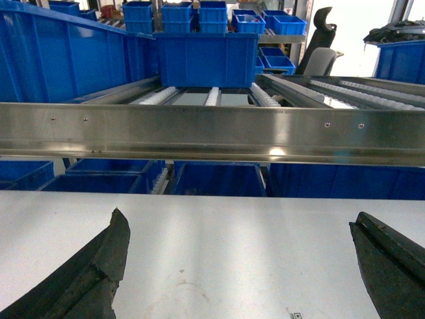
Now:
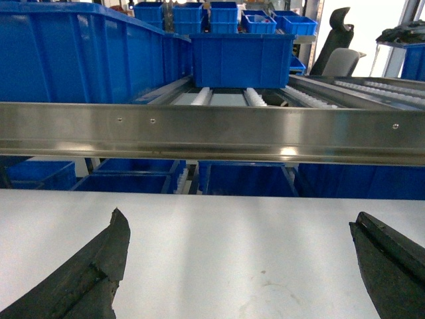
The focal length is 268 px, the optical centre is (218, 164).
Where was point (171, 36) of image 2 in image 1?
[135, 35]
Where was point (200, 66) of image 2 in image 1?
[166, 65]
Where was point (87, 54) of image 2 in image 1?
[16, 53]
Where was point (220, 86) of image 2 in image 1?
[186, 85]
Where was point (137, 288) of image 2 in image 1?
hidden
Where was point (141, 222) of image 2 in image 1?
[75, 221]
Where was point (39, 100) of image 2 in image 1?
out of view
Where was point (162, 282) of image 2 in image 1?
hidden
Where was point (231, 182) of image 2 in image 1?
[205, 181]
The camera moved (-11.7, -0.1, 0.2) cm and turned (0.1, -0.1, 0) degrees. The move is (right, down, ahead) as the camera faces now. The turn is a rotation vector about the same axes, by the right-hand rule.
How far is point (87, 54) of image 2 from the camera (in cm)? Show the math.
Match in image 1: (16, 53)
Lens distortion: small
Corrected for the turn = (16, 53) rotated by (-0.1, 0.1, 0) degrees = (17, 54)
Shift in x = 17 - 87 = -70 px
Pixels from centre = 17 - 218 = -201 px
Depth = (focal length * move right - pixels from centre * move ahead) / shift = (268 * (-11.7) - (-201) * 0.2) / (-70) = (-3135.6 - (-40.2)) / (-70) = -3095.4 / (-70) = 44.2 cm
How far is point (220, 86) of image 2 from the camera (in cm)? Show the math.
Match in image 1: (186, 85)
Lens distortion: small
Corrected for the turn = (186, 85) rotated by (-0.1, 0.1, 0) degrees = (186, 86)
Shift in x = 186 - 220 = -34 px
Pixels from centre = 186 - 218 = -32 px
Depth = (focal length * move right - pixels from centre * move ahead) / shift = (268 * (-11.7) - (-32) * 0.2) / (-34) = (-3135.6 - (-6.4)) / (-34) = -3129.2 / (-34) = 92.0 cm
